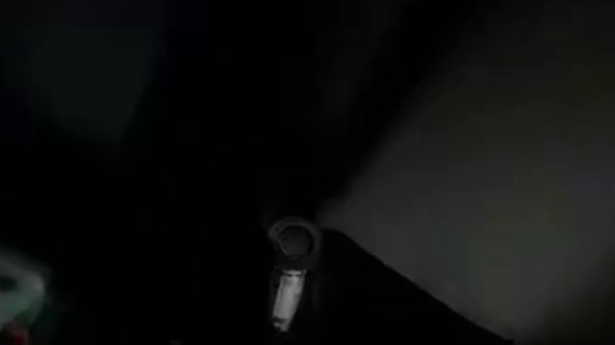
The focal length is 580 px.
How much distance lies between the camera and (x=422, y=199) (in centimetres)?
10.6

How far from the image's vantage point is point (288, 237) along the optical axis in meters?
0.102

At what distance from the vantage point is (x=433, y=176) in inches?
3.94

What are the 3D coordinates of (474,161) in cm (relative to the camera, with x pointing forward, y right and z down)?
(9.6, 2.6, -0.2)

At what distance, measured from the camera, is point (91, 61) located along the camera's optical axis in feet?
0.290

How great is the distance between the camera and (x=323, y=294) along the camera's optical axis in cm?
9.2

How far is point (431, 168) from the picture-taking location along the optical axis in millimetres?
99

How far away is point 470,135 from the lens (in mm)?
91

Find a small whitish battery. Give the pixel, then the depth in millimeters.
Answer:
[288, 269], 104 millimeters

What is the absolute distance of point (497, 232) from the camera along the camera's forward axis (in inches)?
4.33
